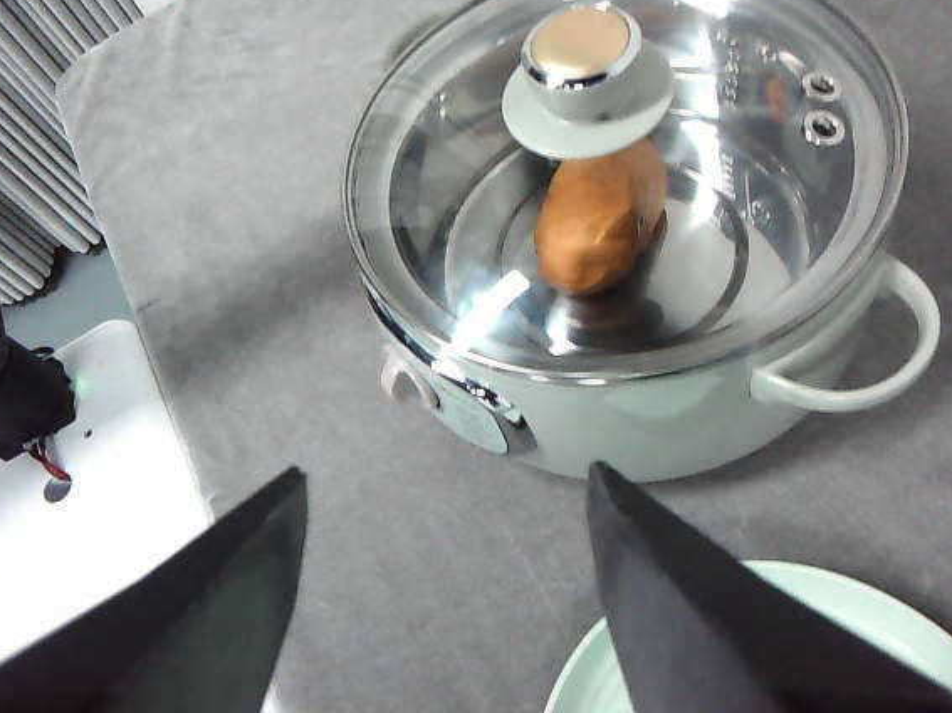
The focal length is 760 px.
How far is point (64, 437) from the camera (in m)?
0.51
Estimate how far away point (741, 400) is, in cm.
30.0
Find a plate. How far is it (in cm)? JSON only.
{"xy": [588, 686], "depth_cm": 34.0}
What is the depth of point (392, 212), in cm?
37.6
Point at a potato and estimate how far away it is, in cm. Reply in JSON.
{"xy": [603, 208], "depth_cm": 36.1}
